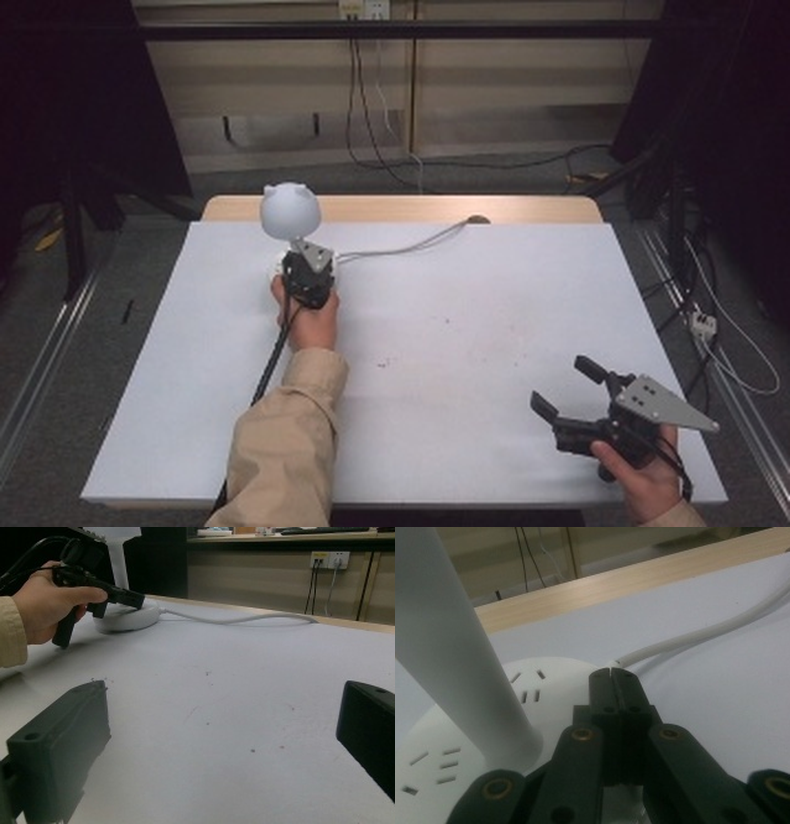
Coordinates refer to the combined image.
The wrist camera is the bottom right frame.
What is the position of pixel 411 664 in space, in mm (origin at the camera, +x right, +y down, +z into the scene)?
(-45, -3, 65)

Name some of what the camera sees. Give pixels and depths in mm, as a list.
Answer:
- slanting stem (436, 620): 59 mm

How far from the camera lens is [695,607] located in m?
0.208

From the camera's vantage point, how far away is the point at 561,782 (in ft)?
0.183

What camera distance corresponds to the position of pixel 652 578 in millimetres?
296

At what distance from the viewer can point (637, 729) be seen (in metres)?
0.080

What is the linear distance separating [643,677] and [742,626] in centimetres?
8.2

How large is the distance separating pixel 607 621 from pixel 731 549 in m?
0.208

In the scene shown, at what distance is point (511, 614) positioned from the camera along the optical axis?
0.907ft

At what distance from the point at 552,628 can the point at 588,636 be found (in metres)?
0.033

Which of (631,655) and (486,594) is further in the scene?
(486,594)

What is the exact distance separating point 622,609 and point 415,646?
0.179 metres

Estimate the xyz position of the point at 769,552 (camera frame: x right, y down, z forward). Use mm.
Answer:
(192, -133, 294)

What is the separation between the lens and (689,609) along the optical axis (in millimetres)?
207

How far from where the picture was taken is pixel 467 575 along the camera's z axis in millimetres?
1172

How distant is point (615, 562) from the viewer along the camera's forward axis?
1.421 meters

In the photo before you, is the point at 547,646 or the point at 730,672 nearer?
the point at 730,672

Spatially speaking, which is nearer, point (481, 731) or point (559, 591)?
point (481, 731)
